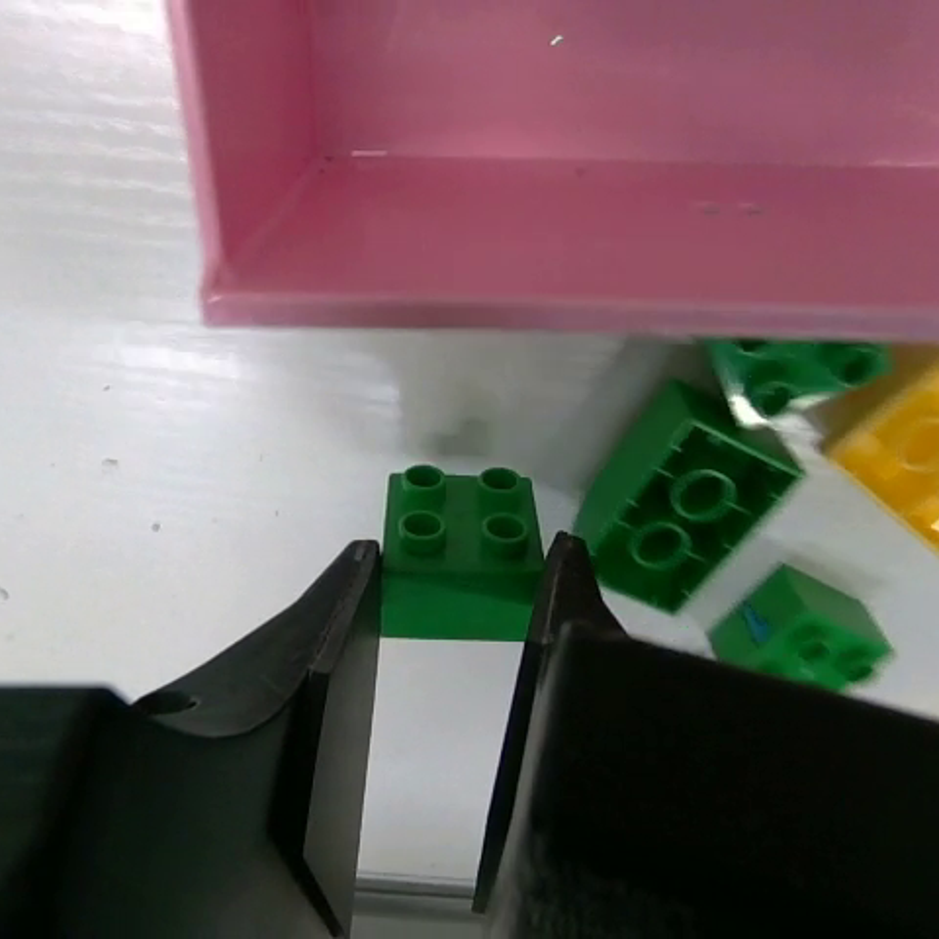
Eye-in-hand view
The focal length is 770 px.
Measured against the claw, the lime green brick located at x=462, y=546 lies right.
